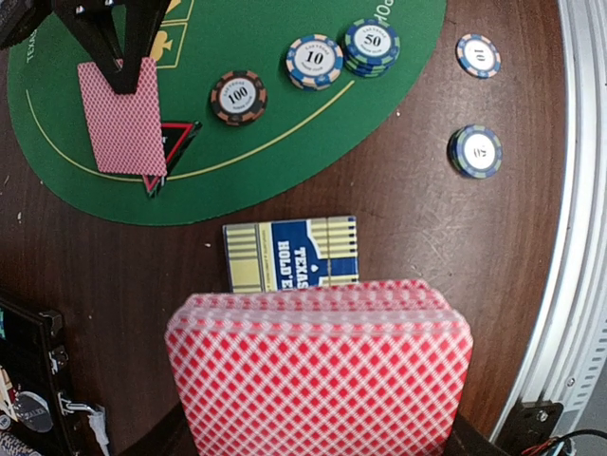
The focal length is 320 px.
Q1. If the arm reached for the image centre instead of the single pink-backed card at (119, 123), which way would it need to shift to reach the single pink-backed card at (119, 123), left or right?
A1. left

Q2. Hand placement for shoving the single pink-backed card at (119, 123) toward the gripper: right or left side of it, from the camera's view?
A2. left

